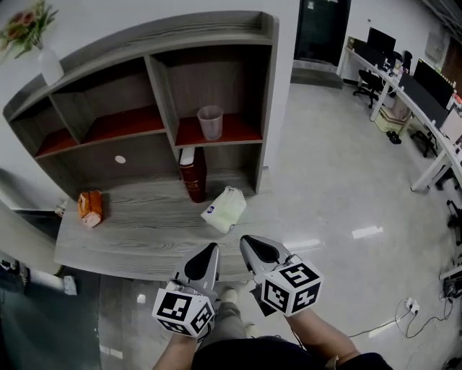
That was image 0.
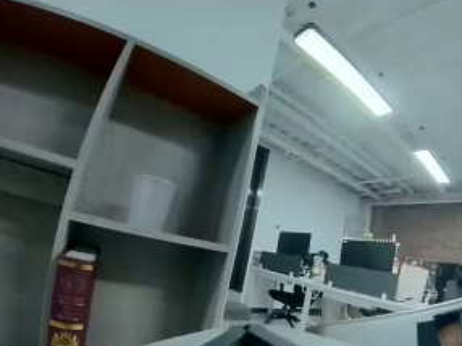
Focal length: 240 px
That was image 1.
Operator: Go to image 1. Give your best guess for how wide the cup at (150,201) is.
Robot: 6.0 centimeters
